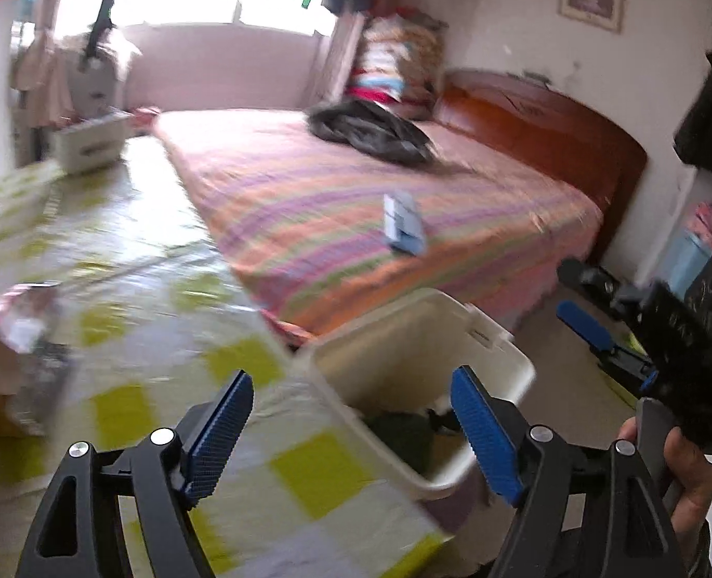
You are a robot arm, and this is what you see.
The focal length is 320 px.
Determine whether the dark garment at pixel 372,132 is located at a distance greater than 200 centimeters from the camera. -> No.
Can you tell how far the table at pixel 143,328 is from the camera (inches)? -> 9.9 inches.
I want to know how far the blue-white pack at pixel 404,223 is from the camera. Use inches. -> 17.6 inches.
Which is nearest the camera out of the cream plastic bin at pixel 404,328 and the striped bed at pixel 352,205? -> The cream plastic bin.
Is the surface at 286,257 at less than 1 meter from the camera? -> Yes.
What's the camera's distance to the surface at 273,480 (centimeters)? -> 18.1 centimeters.
